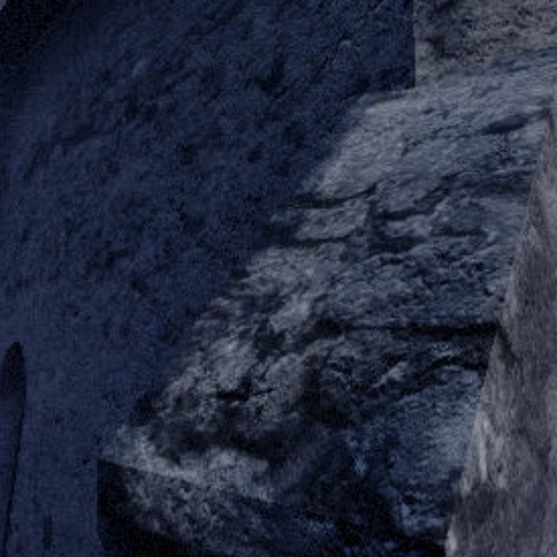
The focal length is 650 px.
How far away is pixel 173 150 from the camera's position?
11.6ft

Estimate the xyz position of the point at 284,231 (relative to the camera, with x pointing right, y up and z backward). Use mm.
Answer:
(10, 132, -1709)

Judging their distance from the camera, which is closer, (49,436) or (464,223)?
(464,223)

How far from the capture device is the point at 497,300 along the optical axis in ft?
3.89

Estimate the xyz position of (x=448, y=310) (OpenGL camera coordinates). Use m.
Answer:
(0.30, -0.05, -1.22)

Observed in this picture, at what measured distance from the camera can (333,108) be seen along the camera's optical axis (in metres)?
2.48

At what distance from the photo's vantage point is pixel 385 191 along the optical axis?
5.45ft

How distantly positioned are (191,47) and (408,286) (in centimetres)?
268

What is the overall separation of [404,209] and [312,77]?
1250mm

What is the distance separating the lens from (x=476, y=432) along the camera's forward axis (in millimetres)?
1012

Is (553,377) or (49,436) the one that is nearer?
(553,377)

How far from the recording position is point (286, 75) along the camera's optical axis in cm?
275

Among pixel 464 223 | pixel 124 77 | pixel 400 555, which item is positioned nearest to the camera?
pixel 400 555

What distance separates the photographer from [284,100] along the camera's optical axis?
2747 mm

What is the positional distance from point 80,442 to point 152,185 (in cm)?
166

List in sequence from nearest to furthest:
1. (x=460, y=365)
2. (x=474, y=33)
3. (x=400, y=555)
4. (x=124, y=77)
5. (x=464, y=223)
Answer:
(x=400, y=555) → (x=460, y=365) → (x=464, y=223) → (x=474, y=33) → (x=124, y=77)

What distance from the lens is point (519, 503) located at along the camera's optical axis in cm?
117

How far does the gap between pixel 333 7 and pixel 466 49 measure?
667 millimetres

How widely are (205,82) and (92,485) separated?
2.38 m

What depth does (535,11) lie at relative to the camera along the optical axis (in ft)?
6.88

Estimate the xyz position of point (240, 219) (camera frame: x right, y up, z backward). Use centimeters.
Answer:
(-18, 28, -293)

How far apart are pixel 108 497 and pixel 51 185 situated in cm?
451

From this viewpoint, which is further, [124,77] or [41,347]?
[41,347]
